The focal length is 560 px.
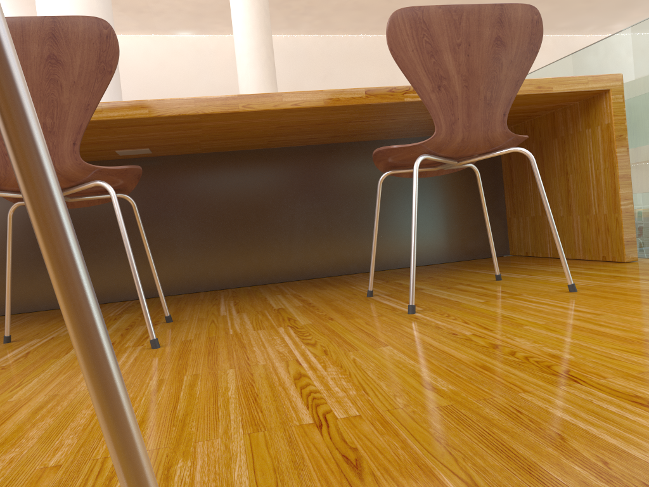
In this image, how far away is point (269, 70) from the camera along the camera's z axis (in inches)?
242

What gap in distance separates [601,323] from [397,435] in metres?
0.58

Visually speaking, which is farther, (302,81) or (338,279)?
(302,81)

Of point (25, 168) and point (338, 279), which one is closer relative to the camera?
point (25, 168)

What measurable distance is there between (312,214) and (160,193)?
2.04 feet

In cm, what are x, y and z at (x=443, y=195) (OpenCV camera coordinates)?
(52, -21, 246)

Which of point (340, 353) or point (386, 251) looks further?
point (386, 251)

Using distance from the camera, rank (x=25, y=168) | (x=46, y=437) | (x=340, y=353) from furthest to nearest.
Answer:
(x=340, y=353)
(x=46, y=437)
(x=25, y=168)

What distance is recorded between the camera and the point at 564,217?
6.90 ft

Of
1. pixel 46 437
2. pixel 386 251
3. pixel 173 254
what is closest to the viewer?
pixel 46 437

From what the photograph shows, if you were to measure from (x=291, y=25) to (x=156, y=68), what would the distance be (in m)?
1.92

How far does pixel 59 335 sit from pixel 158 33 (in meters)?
6.93

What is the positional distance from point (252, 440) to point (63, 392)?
435mm

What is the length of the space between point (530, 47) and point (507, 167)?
118 cm

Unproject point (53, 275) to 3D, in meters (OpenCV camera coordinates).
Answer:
(-0.09, 0.01, 0.19)

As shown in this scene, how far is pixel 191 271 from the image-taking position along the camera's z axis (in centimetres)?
227

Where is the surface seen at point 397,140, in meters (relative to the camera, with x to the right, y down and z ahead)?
(0.31, -0.44, 2.42)

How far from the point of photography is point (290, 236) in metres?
2.34

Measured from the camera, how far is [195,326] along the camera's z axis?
1409 millimetres

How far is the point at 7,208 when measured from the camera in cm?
213

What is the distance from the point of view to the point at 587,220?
1.98 m

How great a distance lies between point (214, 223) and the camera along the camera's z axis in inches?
89.7

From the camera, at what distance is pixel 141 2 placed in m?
6.54
